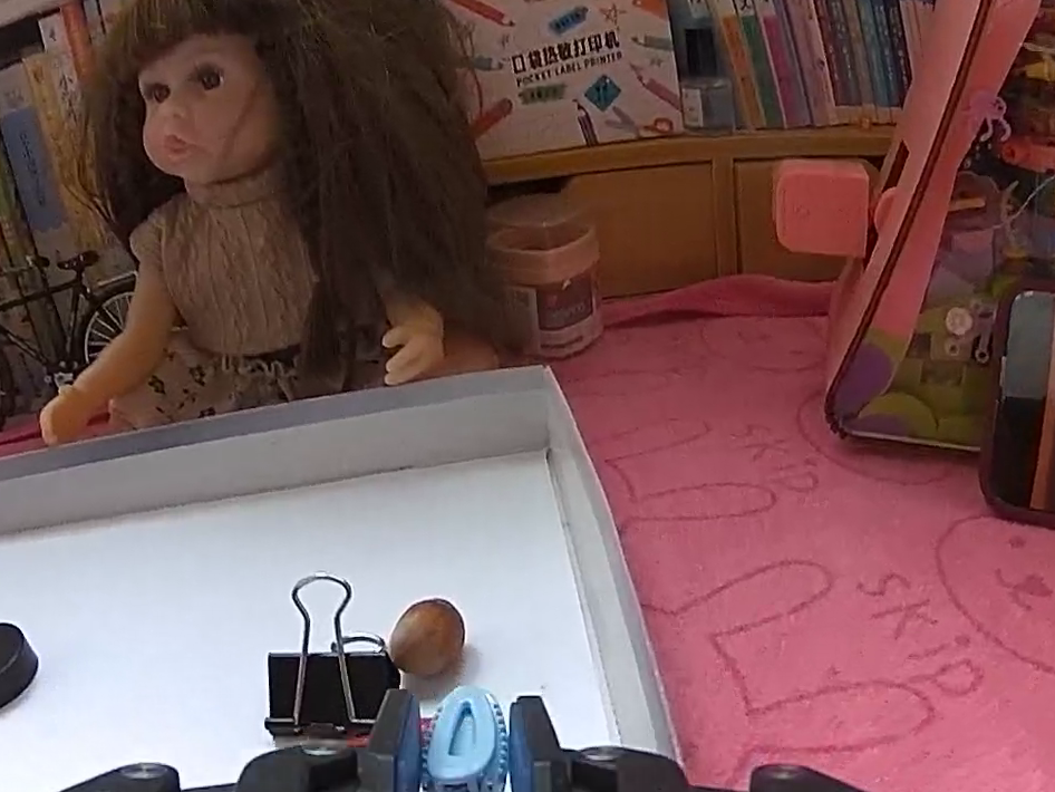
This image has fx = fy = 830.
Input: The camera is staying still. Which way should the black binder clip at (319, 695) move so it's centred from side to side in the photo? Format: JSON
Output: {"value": "right"}
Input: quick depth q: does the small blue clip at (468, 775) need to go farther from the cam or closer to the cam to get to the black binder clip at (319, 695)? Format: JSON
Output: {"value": "farther"}
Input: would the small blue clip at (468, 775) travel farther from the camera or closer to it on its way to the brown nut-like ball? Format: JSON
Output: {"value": "farther"}
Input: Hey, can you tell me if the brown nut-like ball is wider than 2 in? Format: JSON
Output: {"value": false}
